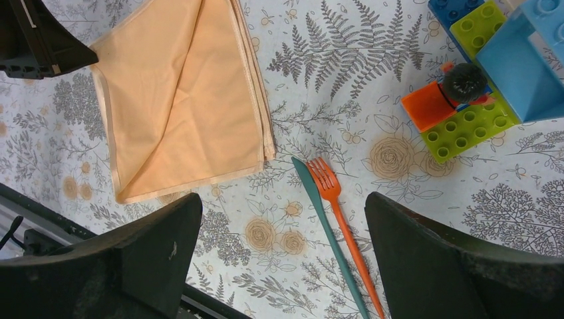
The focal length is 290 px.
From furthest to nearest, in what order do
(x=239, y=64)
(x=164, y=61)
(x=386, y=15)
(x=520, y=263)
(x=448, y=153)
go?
(x=164, y=61)
(x=239, y=64)
(x=386, y=15)
(x=448, y=153)
(x=520, y=263)

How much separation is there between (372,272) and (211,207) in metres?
0.20

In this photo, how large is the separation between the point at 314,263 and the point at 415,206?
12.3cm

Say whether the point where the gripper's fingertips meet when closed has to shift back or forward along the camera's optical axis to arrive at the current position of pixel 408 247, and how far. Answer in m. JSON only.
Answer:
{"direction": "back", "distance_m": 0.052}

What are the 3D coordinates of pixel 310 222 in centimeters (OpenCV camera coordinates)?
(2.8, 6.5, 31.5)

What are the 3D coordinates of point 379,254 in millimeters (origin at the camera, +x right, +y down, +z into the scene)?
(42, 41, 129)

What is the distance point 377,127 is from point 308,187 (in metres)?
0.09

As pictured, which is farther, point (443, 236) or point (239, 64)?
point (239, 64)

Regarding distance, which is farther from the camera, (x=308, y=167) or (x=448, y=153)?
(x=308, y=167)

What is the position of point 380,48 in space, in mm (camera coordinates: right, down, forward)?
(92, -110, 274)

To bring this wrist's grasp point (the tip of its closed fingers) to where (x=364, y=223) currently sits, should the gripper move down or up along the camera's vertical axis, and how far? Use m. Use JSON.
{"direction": "down", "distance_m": 0.044}

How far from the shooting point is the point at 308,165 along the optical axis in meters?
0.31

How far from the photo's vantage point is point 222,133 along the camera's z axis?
350 millimetres

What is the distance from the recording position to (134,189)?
0.41 m

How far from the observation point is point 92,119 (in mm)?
442

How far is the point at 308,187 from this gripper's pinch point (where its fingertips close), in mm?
164

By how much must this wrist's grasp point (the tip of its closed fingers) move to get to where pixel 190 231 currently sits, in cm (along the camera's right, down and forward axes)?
(-4.3, 1.3, -1.7)

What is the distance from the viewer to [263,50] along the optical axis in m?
0.32

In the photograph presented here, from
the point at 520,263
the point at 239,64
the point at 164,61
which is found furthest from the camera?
the point at 164,61

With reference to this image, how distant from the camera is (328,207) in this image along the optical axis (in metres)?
0.31

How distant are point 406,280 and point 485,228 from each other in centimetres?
20.4

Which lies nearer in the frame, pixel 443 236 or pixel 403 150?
pixel 443 236

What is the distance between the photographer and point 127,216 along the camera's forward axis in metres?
0.43

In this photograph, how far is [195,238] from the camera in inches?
5.39

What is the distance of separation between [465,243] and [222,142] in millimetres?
303

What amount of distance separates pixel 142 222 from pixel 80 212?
18.56 inches

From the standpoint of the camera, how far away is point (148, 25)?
383 mm
